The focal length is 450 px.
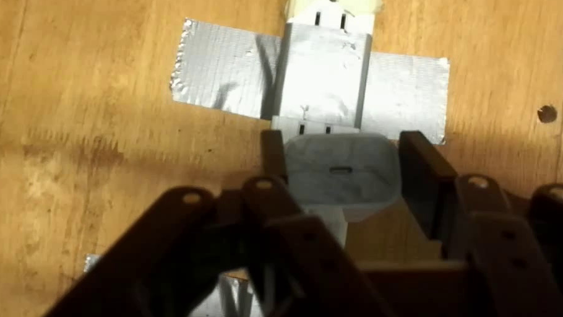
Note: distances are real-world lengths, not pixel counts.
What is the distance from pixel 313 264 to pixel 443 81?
197 mm

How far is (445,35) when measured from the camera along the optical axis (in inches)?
10.05

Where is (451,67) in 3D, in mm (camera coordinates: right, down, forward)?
(95, -51, 254)

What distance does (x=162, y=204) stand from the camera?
0.114 m

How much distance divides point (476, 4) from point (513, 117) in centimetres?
6.7

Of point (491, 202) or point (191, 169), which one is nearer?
point (491, 202)

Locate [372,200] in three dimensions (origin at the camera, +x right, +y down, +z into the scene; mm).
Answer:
(32, 15, 163)

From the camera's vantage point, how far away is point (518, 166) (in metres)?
0.249

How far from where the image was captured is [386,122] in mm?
254

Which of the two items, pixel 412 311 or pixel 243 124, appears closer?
pixel 412 311

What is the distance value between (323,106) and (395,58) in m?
0.061

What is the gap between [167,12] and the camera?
260 millimetres

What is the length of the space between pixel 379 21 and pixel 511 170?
0.357ft

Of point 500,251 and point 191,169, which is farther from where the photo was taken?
point 191,169

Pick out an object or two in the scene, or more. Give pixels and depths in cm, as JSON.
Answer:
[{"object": "white charger", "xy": [341, 185], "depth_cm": 16.4}]

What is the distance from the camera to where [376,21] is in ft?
0.845

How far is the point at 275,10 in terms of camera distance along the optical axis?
259 millimetres

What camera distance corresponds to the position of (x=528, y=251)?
0.306 feet
